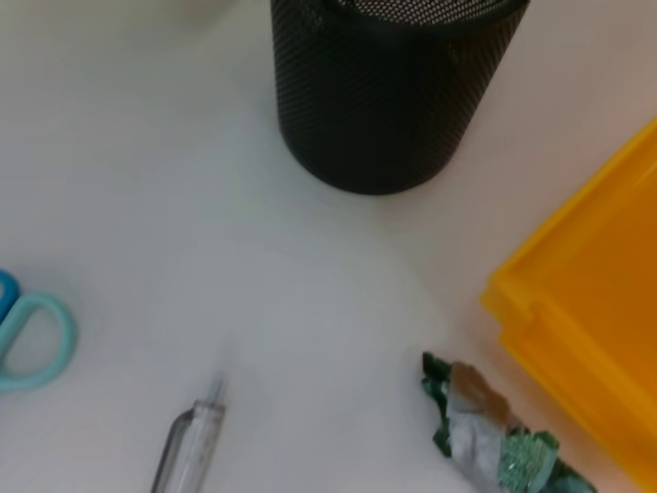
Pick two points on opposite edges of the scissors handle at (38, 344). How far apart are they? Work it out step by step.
Physical size ≈ 3.2 cm
Endpoints: (38, 294), (38, 385)
Apparent size = 385 - 294 = 91 px
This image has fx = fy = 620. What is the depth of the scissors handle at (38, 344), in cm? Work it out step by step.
Depth = focal length * physical size / apparent size = 620 * 3.2 / 91 = 21.8 cm
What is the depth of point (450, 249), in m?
0.246
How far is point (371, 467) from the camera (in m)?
0.218
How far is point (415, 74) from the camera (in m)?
0.179
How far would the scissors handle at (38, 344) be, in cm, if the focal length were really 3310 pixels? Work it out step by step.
Depth = focal length * physical size / apparent size = 3310 * 3.2 / 91 = 116.4 cm
